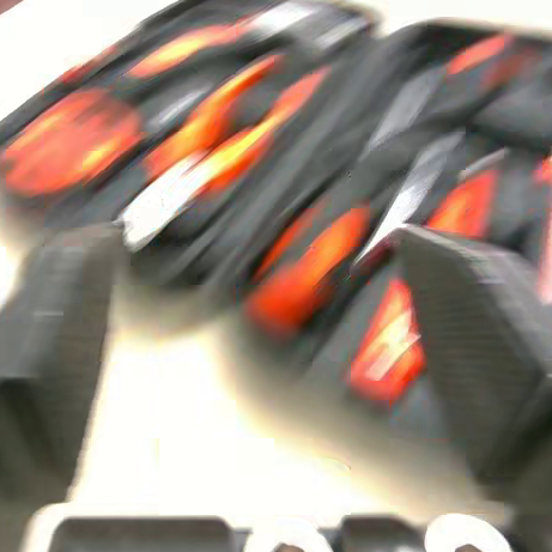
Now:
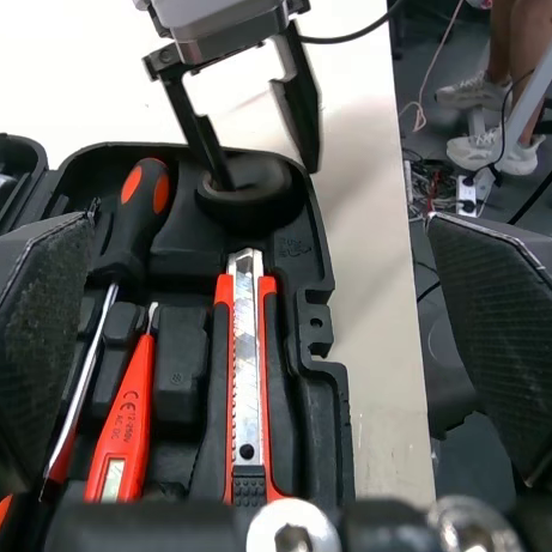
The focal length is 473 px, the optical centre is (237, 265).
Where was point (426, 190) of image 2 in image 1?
out of view
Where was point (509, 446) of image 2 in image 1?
on the gripper
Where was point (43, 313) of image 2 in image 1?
on the gripper
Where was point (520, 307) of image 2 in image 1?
on the gripper
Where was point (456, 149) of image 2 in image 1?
out of view
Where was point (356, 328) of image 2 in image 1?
out of view
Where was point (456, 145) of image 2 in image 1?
out of view
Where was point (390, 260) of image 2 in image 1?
out of view
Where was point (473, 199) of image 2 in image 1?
out of view
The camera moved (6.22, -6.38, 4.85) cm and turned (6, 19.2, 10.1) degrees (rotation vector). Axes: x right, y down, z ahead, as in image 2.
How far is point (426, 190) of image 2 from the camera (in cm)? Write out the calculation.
Same point in image 1: out of view, so can't triangulate
Depth by eye ~ 130.4 cm
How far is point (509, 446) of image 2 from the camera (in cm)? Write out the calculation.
Same point in image 1: it moves with the camera, so can't triangulate
Depth by eye ~ 7.2 cm
